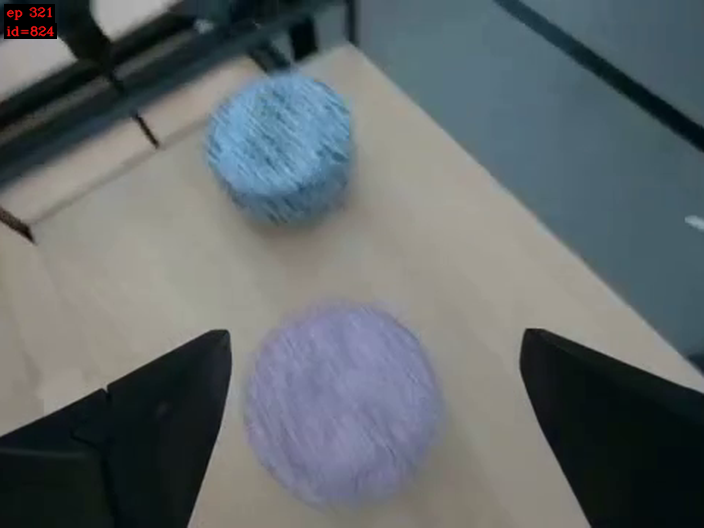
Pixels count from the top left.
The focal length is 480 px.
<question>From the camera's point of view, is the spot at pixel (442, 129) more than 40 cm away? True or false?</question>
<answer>False.</answer>
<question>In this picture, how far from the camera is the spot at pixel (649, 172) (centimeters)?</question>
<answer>132.8 cm.</answer>
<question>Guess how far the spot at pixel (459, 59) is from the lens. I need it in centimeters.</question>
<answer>153.9 cm.</answer>
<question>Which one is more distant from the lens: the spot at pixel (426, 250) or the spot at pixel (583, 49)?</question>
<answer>The spot at pixel (583, 49).</answer>
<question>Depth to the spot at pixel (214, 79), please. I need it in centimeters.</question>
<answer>45.6 cm.</answer>
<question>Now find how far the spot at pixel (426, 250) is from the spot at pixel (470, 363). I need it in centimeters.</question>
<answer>4.9 cm.</answer>
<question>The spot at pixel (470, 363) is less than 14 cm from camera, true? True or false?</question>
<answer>False.</answer>
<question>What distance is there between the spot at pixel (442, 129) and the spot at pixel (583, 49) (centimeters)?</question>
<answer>158.0 cm.</answer>
